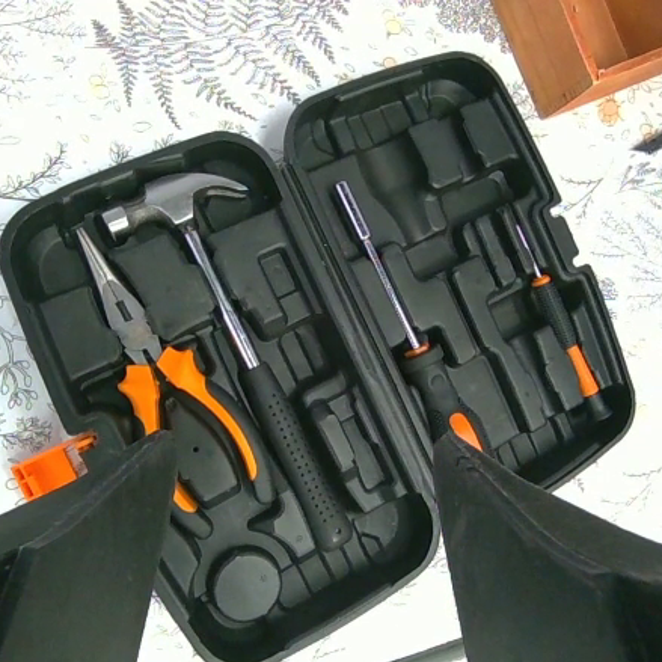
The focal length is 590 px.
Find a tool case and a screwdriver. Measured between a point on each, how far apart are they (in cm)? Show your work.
Tool case: at (426, 136), depth ≈ 33.3 cm
Screwdriver: at (422, 365), depth ≈ 31.9 cm
Offset in the image plane ≈ 13.1 cm
Depth offset = 33.3 - 31.9 = 1.4 cm
Straight-line distance = √(offset in the image plane² + depth offset²) = √(13.1² + 1.4²) = 13.2 cm
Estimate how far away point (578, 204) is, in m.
0.390
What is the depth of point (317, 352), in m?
0.324
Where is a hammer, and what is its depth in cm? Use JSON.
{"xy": [168, 202], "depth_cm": 29.0}
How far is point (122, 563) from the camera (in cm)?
10.8
